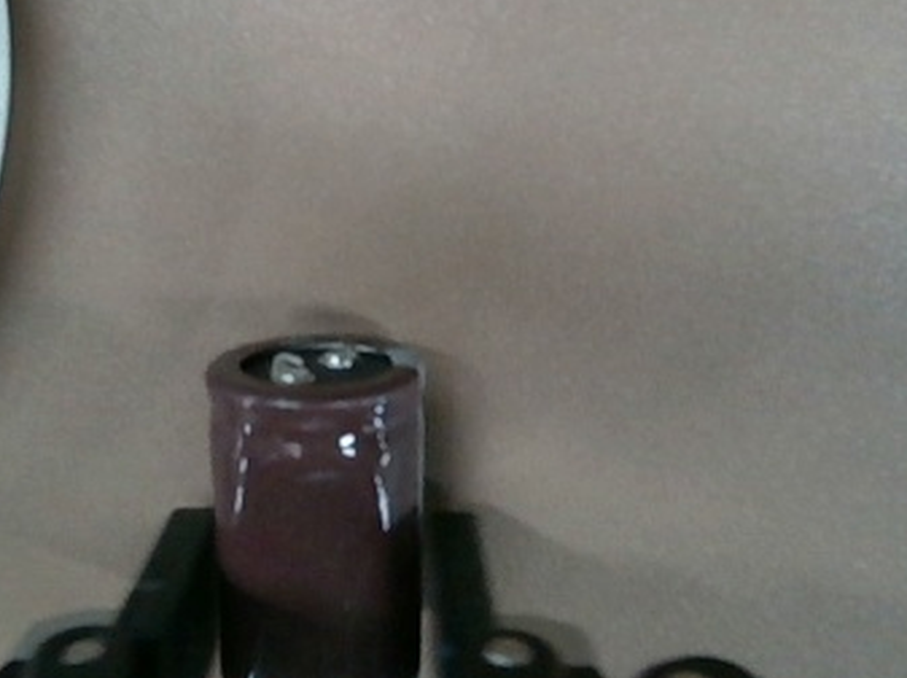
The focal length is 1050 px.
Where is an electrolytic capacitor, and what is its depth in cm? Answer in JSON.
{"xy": [316, 566], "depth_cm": 13.5}
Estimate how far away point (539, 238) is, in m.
0.15
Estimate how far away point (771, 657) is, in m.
0.16
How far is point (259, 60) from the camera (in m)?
0.15
